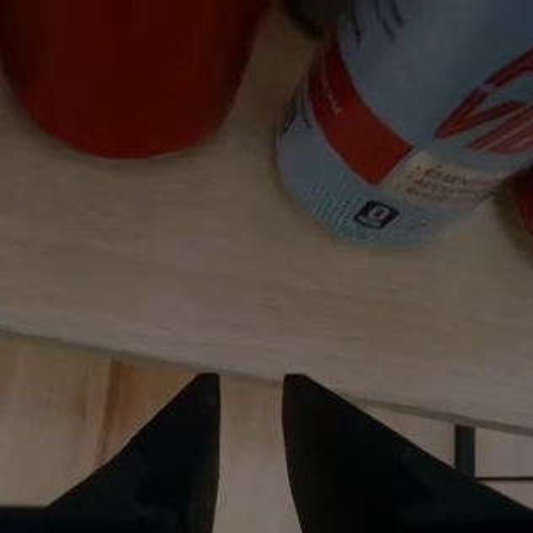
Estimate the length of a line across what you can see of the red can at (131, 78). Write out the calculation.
Physical span ≈ 5.2 cm
Edges: (9, 78), (240, 78)
Span in the image = 240 - 9 = 231 px
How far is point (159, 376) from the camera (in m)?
0.281
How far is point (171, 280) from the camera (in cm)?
14.2
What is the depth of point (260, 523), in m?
0.268
